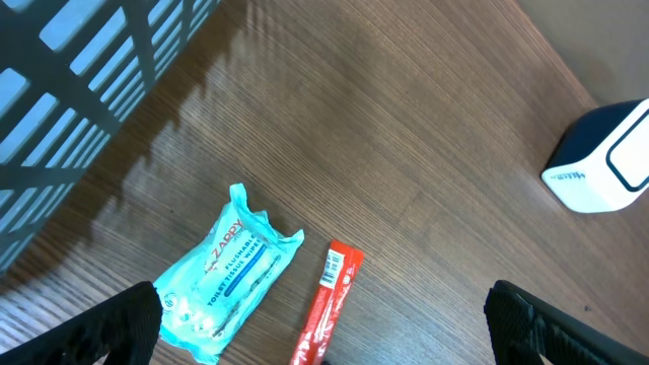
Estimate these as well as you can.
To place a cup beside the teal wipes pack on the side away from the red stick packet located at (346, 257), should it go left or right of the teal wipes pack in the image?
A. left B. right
A
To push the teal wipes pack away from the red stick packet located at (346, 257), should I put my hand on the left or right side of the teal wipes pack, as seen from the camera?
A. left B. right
B
